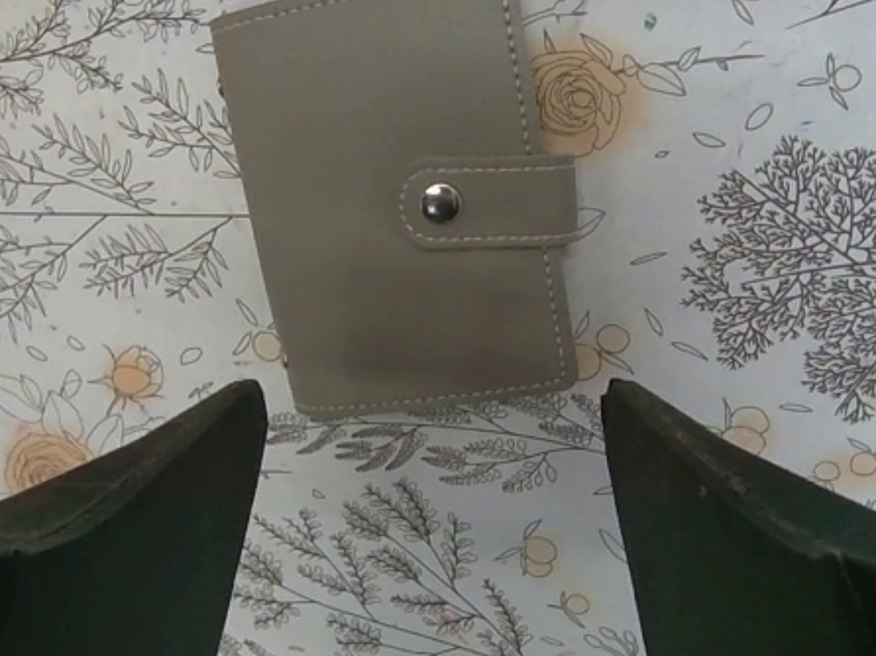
sideways move needed to align with the small grey folding wallet (cm)? Number only. Use signs: + is right.
=> -0.6
Measured only along the gripper's pointing direction, how far away from the fingertips is the small grey folding wallet (cm)? Number only.
=> 5.3
